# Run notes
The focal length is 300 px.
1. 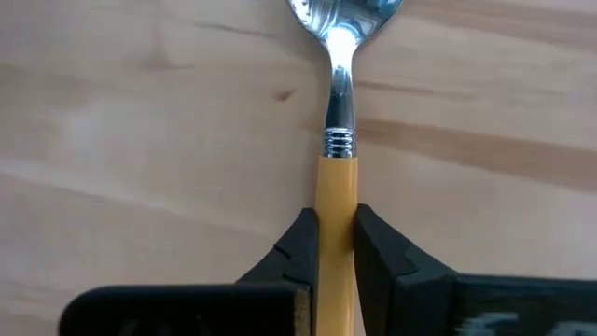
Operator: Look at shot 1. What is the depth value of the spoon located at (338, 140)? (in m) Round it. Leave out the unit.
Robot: 0.10
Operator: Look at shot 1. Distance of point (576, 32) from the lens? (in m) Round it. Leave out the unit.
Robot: 0.10
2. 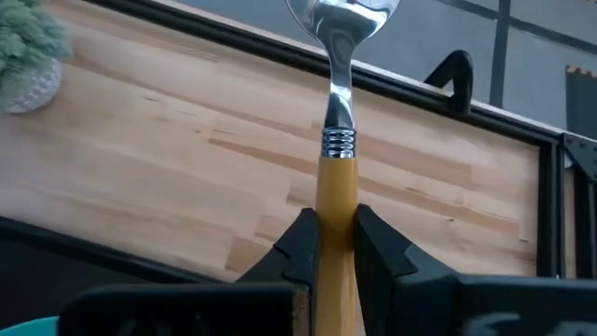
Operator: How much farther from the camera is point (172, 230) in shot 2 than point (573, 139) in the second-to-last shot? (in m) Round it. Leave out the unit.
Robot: 0.24
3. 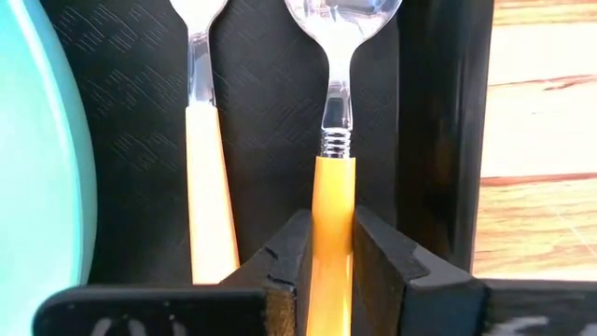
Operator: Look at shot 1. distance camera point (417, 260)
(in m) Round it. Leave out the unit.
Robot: 0.07
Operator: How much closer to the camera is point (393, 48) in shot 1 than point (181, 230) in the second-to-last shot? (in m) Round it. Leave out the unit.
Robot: 0.24
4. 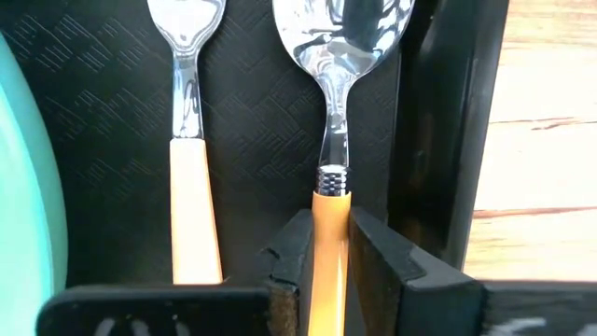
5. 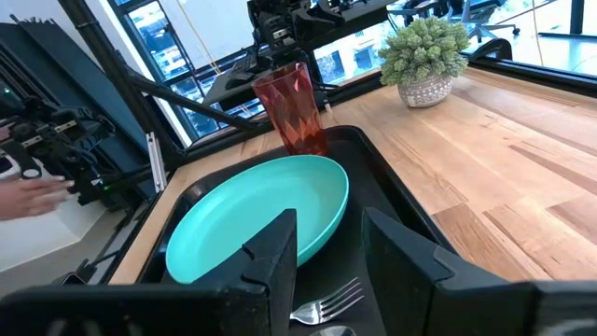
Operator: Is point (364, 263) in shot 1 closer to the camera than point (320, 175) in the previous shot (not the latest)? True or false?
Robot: true
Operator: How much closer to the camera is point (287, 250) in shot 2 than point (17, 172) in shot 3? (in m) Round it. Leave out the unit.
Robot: 0.04
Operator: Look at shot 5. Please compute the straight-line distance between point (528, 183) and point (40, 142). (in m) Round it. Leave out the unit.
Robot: 0.92
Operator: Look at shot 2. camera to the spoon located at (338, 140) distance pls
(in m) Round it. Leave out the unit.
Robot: 0.10
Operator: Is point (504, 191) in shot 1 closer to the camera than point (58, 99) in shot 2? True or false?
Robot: true
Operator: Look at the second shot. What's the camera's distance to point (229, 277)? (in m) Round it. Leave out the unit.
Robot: 0.33
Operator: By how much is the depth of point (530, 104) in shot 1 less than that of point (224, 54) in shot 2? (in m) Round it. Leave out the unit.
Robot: 0.31
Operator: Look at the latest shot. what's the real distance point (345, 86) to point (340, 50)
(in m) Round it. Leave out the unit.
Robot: 2.74
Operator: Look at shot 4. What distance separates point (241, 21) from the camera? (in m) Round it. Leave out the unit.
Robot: 0.10
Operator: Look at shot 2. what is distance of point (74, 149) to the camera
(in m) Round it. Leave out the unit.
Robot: 0.35
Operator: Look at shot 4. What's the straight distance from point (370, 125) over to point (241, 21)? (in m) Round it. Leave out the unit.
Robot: 0.06
